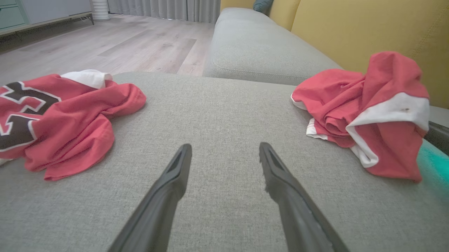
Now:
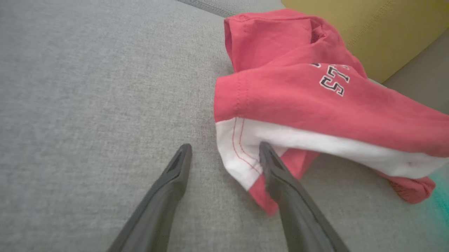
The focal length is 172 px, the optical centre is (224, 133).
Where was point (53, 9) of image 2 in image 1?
[187, 107]
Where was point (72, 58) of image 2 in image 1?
[206, 134]
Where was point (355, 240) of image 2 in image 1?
[402, 242]
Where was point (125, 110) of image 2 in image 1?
[237, 158]
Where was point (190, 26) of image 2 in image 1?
[256, 100]
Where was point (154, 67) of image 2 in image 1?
[244, 133]
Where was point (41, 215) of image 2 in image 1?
[215, 207]
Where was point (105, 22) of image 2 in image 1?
[213, 110]
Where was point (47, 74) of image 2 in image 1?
[199, 143]
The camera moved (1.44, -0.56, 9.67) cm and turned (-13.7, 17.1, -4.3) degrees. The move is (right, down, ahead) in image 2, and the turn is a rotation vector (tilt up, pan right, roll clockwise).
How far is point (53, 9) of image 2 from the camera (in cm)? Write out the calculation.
Same point in image 1: (187, 107)
Lens distortion: too large to triangulate
Depth by eye ≈ 13.5 cm
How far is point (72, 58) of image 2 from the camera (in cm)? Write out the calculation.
Same point in image 1: (206, 134)
Lens distortion: too large to triangulate
Depth by eye ≈ 11.2 cm
